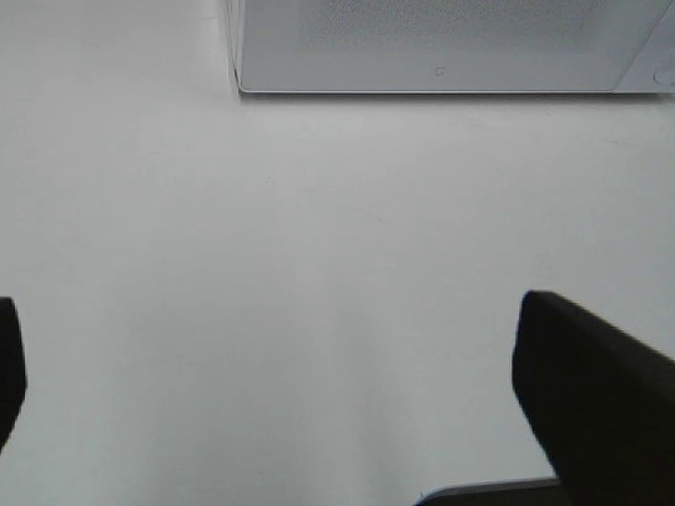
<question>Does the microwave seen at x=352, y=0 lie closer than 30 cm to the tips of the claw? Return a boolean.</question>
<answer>false</answer>
